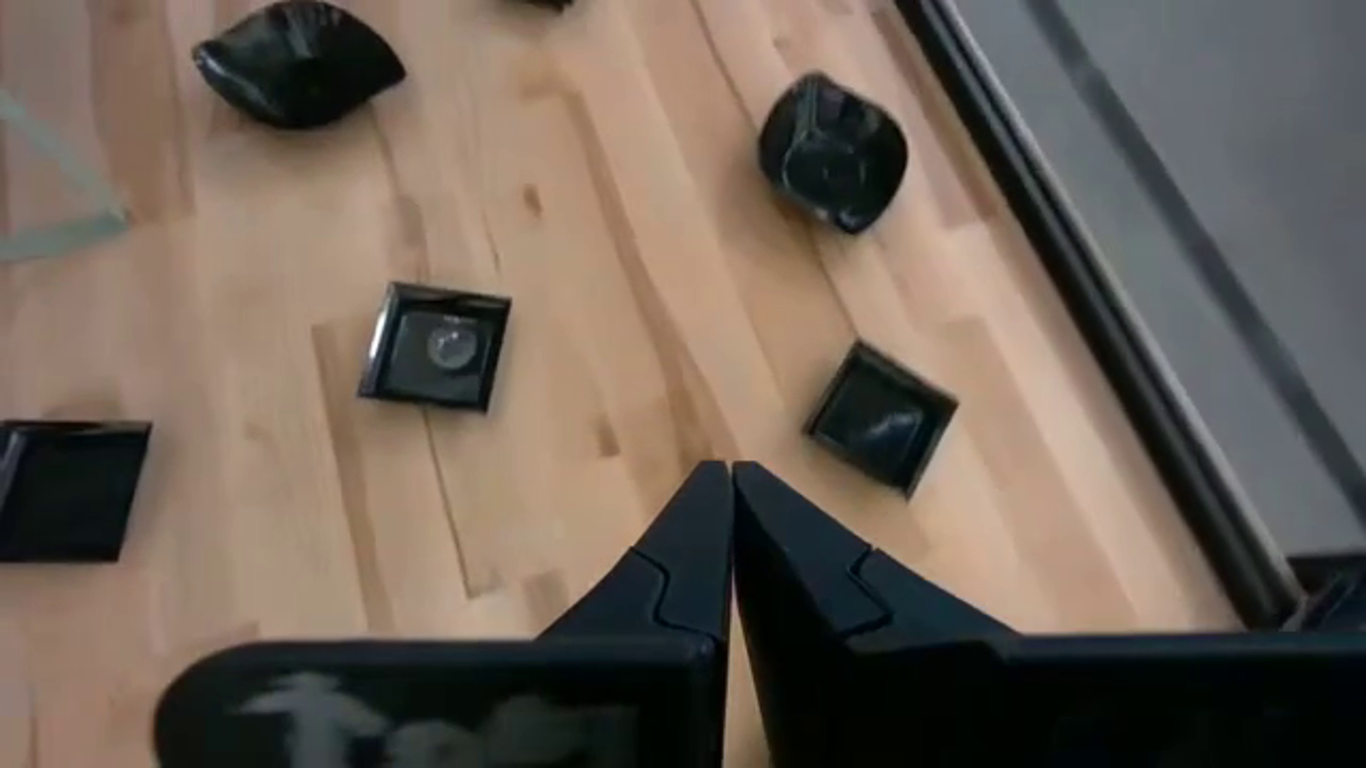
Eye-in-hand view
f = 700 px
Q: Width across the glossy black dish at (833, 141), please. (in cm) Just the number.
A: 8.4
Q: Looking at the small black plate at (884, 412), how wide is it in cm? Just the number.
A: 6.2
Q: Depth comparison between the glossy black dish at (833, 141) and the black square plate at (69, 459): which is farther?
A: glossy black dish
